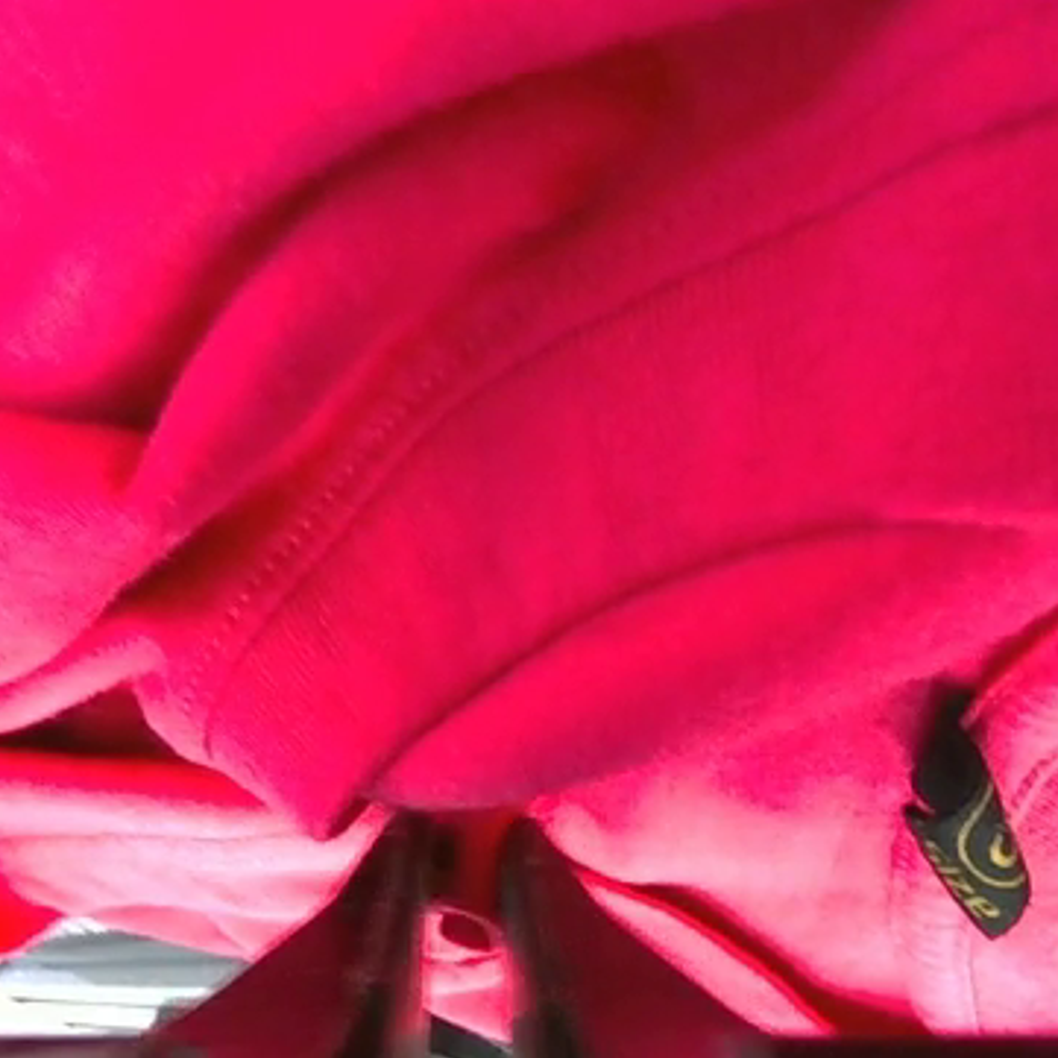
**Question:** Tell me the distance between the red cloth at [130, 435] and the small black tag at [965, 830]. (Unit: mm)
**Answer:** 82

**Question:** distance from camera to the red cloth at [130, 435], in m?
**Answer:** 0.097

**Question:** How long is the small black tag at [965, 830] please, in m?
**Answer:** 0.019

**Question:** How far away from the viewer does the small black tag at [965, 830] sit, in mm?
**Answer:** 104

